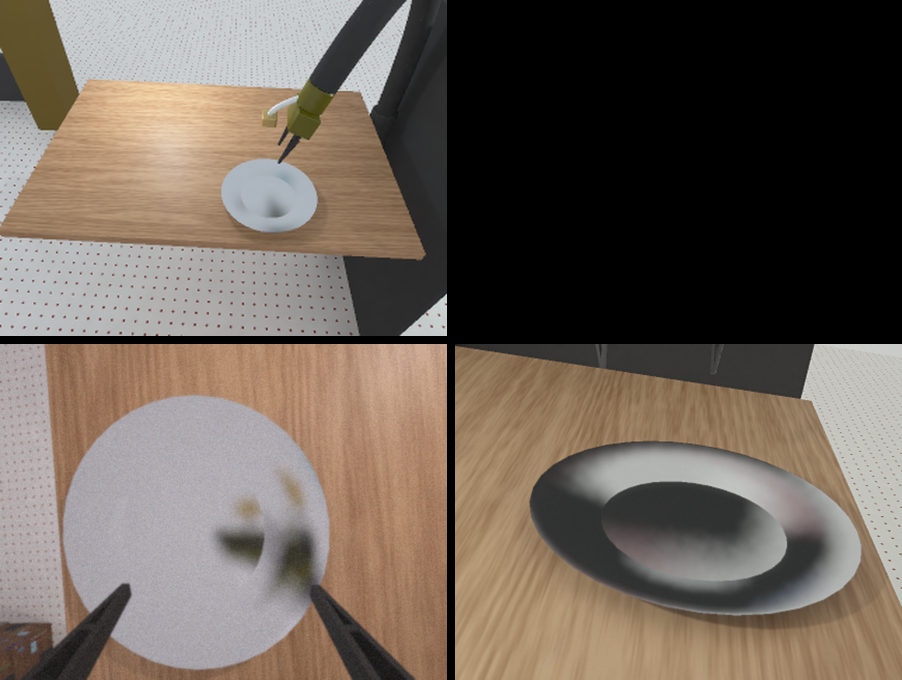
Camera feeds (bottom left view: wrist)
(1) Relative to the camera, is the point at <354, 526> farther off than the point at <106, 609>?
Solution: Yep.
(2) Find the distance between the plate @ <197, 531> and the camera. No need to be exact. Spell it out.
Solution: Two hundred seventeen millimetres.
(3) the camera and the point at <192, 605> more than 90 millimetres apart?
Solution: Yep.
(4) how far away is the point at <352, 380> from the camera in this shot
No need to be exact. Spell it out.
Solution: Two hundred millimetres.
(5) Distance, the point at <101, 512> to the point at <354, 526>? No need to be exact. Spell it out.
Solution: Two hundred sixty-two millimetres.
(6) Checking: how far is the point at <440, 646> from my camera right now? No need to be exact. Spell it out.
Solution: One hundred ninety-four millimetres.
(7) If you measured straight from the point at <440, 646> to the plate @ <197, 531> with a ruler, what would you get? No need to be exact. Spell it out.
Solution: Two hundred fifty-seven millimetres.
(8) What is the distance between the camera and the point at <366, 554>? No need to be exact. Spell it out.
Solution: Two hundred one millimetres.
